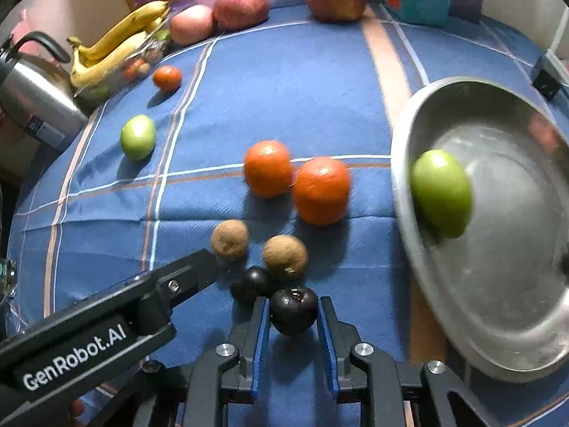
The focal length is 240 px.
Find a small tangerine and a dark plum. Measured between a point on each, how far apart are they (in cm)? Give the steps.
Small tangerine: pixel (166, 77), depth ≈ 20.2 cm
Dark plum: pixel (294, 310), depth ≈ 11.3 cm
Gap across the image ≈ 26.1 cm
Depth gap = 20.2 - 11.3 = 8.9 cm
Distance = √(gap across the image² + depth gap²) = √(26.1² + 8.9²) = 27.6 cm
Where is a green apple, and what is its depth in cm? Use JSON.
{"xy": [442, 193], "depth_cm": 11.4}
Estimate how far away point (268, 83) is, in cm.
19.2
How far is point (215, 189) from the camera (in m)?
0.18
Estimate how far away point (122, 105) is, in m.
0.25
